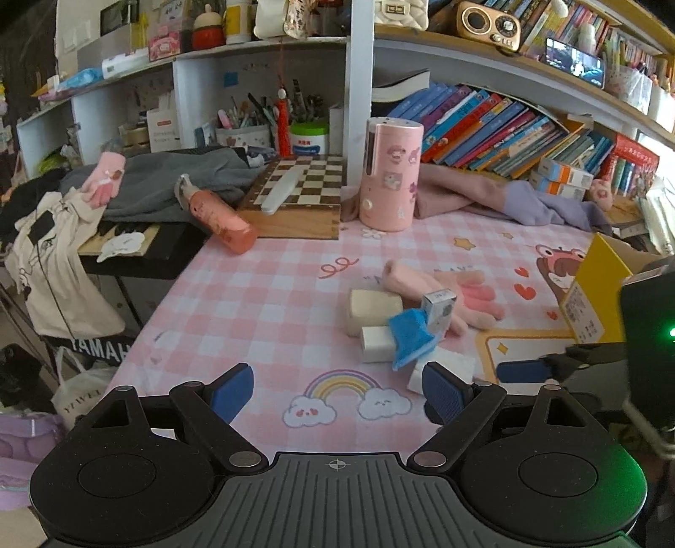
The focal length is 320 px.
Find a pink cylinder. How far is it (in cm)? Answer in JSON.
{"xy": [390, 173], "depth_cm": 40.6}
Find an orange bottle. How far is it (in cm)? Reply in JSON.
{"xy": [217, 219], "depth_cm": 38.5}
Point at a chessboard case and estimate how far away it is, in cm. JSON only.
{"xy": [302, 198], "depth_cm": 43.6}
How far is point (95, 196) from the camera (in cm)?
45.7
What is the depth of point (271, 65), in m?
0.678
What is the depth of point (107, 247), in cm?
38.9
